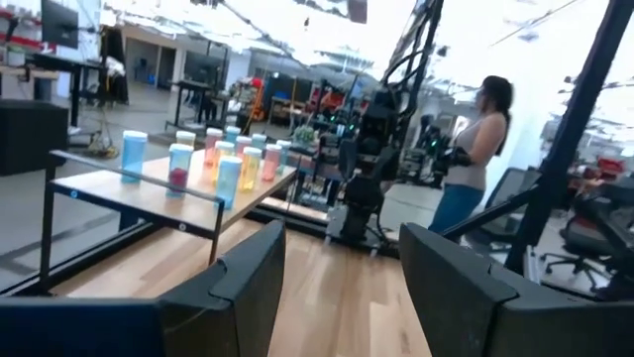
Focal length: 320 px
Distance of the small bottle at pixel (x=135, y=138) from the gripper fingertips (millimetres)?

358 millimetres

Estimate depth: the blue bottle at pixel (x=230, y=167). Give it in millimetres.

368 millimetres

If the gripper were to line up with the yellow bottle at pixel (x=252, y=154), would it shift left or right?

left

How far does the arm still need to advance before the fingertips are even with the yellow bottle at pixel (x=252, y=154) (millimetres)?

353 millimetres

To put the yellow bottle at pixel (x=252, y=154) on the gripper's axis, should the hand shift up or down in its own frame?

down

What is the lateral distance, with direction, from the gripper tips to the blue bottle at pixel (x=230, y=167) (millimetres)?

113 millimetres to the left

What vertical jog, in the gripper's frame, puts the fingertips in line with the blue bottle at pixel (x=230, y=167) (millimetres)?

55 millimetres down

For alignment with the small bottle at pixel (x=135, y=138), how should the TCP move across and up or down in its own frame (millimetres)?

228 millimetres to the left, 26 millimetres down

